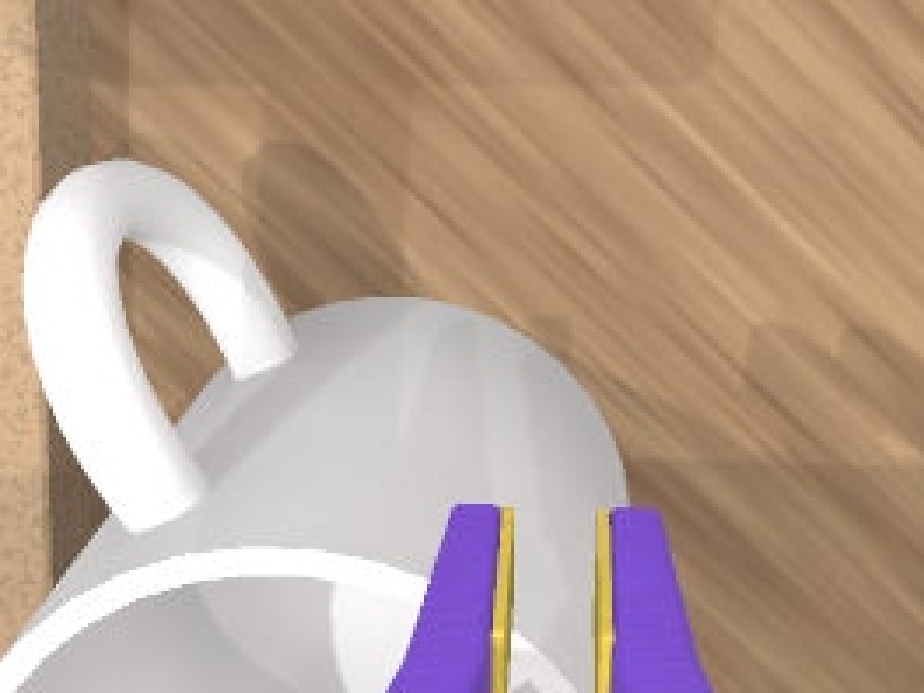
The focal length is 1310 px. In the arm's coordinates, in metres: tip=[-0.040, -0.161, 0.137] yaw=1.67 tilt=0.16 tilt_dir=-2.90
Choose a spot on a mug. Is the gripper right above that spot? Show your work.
Mug: pixel (288, 495)
Where the gripper would land: (576, 257)
Gap right in the picture ≈ -0.030 m
Gap up in the picture ≈ -0.007 m
Picture right, in the arm's axes = (cos(yaw), sin(yaw)) = (cos(1.67), sin(1.67)) = (-0.099, 0.995)
Picture up, in the arm's axes = (-sin(yaw), cos(yaw)) = (-0.995, -0.099)
Move = gap right × picture right + gap up × picture up = -0.030 × (-0.099, 0.995) + (-0.007) × (-0.995, -0.099) = (0.010, -0.029) m
Target = tip + move = (-0.040, -0.161) + (0.010, -0.029) = (-0.030, -0.190) m
Length of the move = √(0.010² + (-0.029)²) = 0.031 m
Lined up (within 0.02 m)? 0.031 ≥ 0.02, so no
